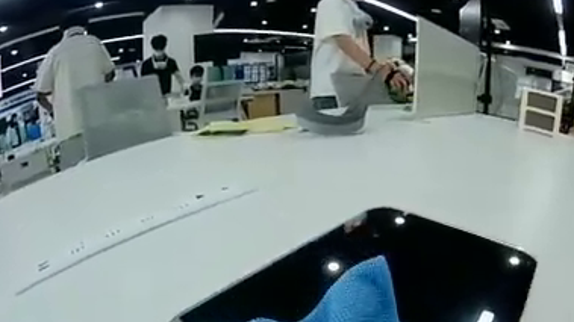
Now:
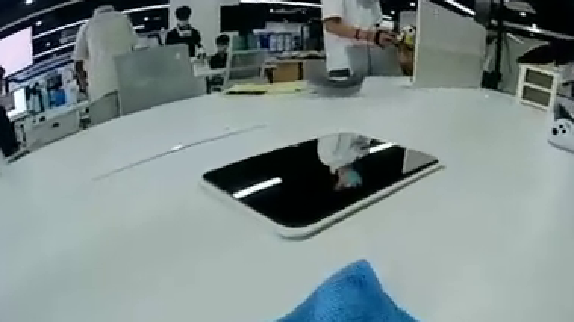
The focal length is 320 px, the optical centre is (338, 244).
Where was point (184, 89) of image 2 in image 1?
[156, 128]
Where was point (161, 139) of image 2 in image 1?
[112, 212]
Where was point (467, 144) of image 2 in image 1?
[531, 209]
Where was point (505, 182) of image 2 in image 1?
out of view
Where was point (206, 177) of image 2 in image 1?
out of view
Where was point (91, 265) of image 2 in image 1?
out of view
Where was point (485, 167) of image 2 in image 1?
out of view
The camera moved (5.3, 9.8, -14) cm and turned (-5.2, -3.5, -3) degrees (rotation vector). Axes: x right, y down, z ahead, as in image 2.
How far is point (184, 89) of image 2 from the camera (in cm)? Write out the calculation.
In image 1: (156, 128)
Lens distortion: too large to triangulate
Estimated depth: about 141.5 cm
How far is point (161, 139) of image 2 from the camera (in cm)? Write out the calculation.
In image 1: (112, 212)
Lens distortion: too large to triangulate
Estimated depth: about 46.8 cm
